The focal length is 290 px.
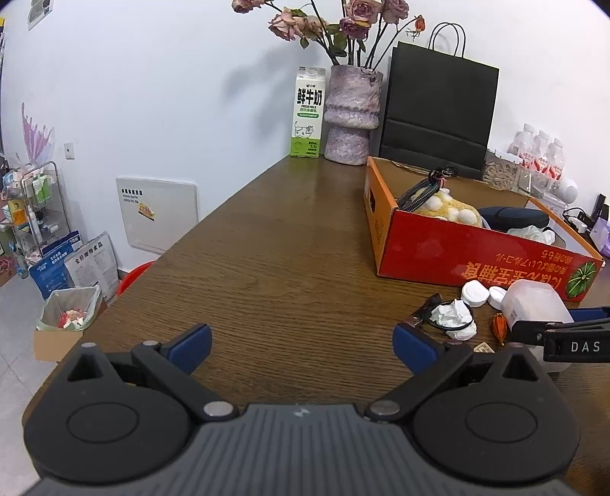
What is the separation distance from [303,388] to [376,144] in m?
0.680

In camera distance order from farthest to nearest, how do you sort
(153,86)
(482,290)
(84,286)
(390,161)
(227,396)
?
(84,286), (153,86), (390,161), (482,290), (227,396)

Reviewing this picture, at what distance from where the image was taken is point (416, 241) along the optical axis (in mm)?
241

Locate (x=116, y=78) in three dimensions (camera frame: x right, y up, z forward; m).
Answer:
(-0.712, 0.674, 0.757)

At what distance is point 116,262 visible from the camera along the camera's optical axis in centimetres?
123.5

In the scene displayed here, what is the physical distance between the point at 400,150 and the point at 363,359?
55.4cm

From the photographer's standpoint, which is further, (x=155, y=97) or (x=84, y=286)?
(x=84, y=286)

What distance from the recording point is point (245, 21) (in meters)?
0.605

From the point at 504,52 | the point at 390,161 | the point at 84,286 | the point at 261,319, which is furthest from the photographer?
the point at 84,286

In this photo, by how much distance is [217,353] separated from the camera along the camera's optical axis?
0.183 m

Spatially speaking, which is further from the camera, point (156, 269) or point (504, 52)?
point (504, 52)

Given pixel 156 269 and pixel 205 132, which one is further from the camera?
pixel 205 132

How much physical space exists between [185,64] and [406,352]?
0.971m

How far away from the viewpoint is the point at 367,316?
226mm

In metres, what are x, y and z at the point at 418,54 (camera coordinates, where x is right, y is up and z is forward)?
(0.261, 0.453, 0.488)

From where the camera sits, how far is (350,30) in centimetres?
42.6

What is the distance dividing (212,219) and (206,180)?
2.029 feet

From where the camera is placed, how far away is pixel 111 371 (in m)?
0.066

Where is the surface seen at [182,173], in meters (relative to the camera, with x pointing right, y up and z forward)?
(-0.418, 0.285, 0.902)

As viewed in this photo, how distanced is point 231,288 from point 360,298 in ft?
0.371

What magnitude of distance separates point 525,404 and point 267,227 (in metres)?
0.319

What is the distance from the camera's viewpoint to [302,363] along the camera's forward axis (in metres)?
0.183

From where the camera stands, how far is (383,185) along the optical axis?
28.6 centimetres
